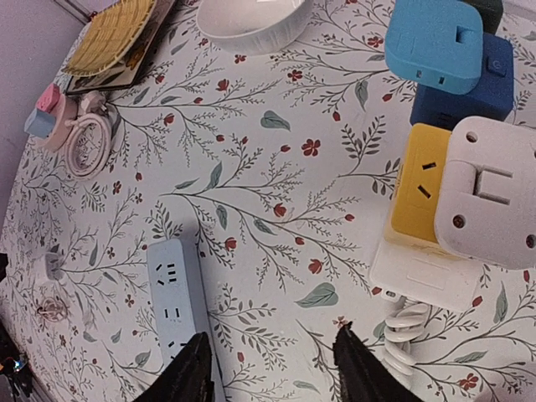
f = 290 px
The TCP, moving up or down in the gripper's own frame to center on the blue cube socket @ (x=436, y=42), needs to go 11.2 centimetres up.
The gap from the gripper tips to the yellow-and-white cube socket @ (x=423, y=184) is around 9.9 centimetres.
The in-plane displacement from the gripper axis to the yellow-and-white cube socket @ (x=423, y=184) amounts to 7.3 centimetres to the right and 4.0 centimetres up.
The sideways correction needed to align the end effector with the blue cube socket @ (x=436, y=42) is 8.8 centimetres to the right.
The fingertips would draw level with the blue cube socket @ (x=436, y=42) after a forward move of 8.0 centimetres.
